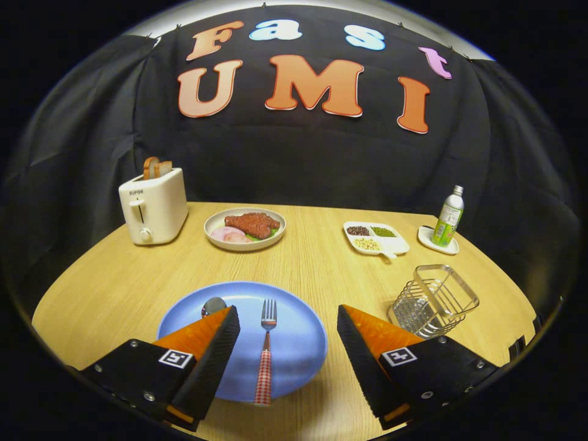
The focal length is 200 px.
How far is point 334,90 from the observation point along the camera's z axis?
0.565 metres

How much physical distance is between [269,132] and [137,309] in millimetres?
696

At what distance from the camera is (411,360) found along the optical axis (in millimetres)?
53

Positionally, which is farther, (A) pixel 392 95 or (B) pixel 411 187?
(B) pixel 411 187

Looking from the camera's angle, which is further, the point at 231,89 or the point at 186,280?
the point at 231,89

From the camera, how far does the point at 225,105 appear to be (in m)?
0.599

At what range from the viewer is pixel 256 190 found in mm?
751

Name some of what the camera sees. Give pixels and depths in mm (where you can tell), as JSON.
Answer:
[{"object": "spoon", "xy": [213, 305], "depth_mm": 240}, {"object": "blue plate", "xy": [296, 355], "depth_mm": 185}, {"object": "wooden bench", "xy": [106, 288]}, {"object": "wire cutlery holder", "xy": [433, 300]}, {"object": "green bottle", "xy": [448, 217], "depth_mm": 397}, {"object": "toaster", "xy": [154, 207], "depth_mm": 346}]

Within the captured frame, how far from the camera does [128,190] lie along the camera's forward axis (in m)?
0.311

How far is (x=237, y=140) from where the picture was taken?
0.665m

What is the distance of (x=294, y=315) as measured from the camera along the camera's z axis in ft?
0.802

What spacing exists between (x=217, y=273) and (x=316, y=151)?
1.860 feet

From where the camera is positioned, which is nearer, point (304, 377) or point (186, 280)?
point (304, 377)

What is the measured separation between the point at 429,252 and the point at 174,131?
3.290 ft

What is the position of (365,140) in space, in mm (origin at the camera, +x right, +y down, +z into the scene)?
(261, -336, 648)

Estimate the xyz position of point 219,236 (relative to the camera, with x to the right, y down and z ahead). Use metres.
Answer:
(-0.164, 0.039, 0.422)

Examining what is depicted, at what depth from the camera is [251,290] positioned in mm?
278

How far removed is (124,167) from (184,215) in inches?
20.98
